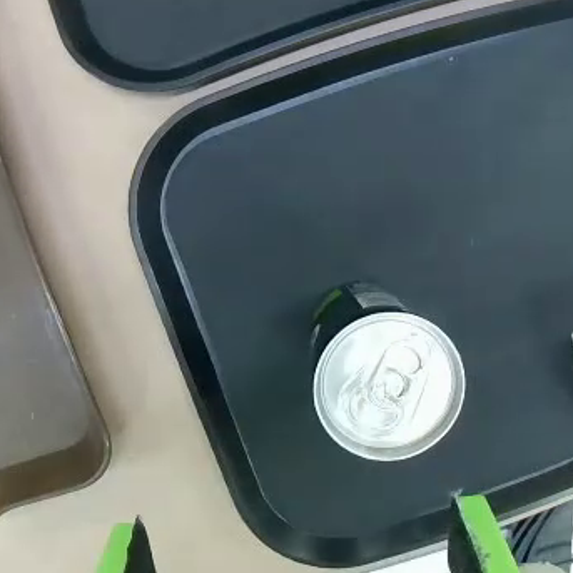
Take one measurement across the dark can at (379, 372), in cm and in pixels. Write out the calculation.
Actual size: about 5.2 cm
Edges: (313, 372), (463, 372)
Apparent size = 463 - 313 = 150 px
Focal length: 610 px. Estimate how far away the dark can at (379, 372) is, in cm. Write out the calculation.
Depth = focal length * actual size / apparent size = 610 * 5.2 / 150 = 21.1 cm
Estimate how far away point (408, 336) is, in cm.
19.8
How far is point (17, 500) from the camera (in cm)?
33.5
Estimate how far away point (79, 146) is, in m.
0.307
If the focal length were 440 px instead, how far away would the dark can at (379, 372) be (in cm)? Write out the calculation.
Depth = focal length * actual size / apparent size = 440 * 5.2 / 150 = 15.3 cm
